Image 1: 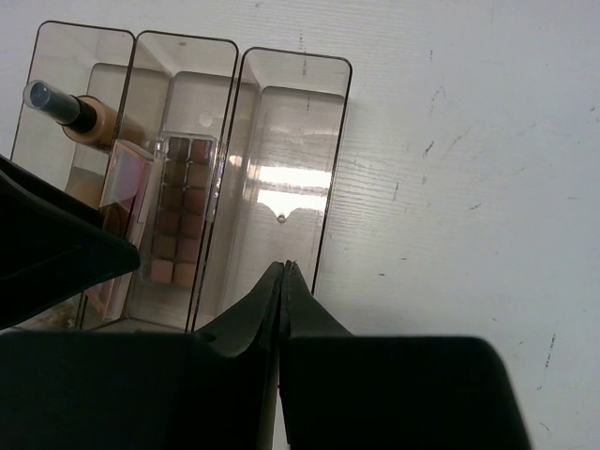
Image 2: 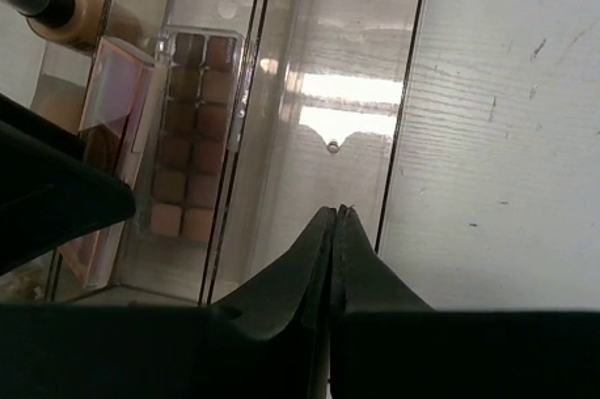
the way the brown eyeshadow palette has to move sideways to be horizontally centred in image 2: right.
